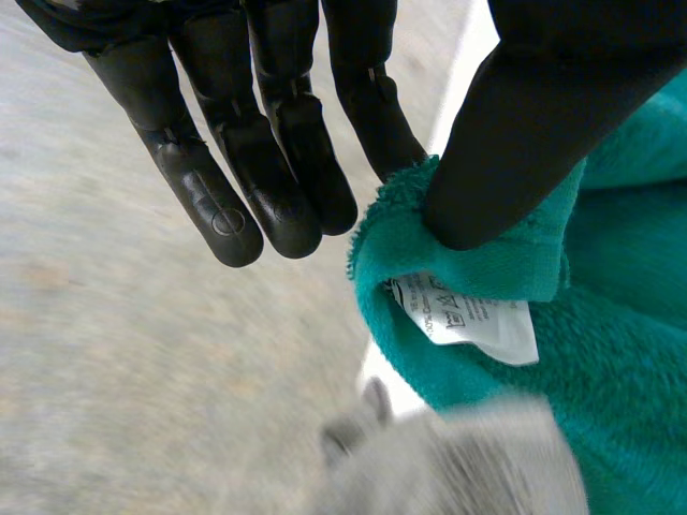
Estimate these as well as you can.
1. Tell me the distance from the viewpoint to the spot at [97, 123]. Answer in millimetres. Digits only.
480
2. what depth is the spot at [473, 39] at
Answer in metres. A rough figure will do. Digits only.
0.65
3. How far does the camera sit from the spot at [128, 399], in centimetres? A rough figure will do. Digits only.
49
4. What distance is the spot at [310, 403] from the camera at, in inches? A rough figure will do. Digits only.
22
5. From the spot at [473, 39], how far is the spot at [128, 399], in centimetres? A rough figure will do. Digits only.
70
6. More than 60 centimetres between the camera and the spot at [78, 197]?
Nope
